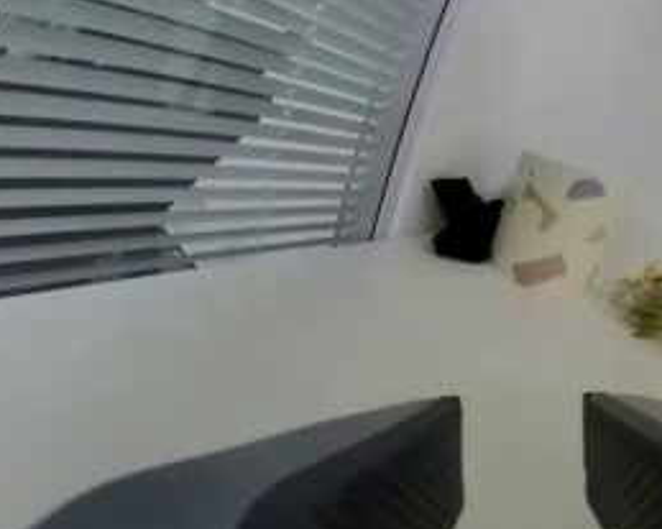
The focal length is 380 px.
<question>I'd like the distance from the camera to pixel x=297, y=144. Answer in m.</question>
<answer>0.460 m.</answer>
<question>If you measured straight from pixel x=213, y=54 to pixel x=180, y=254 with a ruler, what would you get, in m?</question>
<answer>0.195 m.</answer>
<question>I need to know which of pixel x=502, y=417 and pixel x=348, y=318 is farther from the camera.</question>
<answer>Pixel x=348, y=318.</answer>
